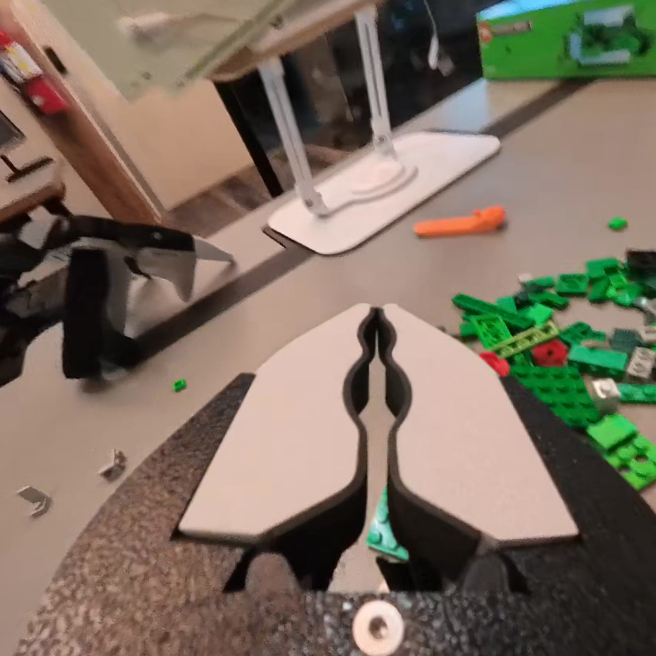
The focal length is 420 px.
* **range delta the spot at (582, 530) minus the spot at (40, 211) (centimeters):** -309
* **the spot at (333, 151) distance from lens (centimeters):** 316
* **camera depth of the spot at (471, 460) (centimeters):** 7
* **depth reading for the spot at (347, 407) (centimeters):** 9
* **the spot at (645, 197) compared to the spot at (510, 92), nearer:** spot at (645, 197)
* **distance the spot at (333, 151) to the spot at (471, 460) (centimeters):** 336
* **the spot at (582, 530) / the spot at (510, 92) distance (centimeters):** 60
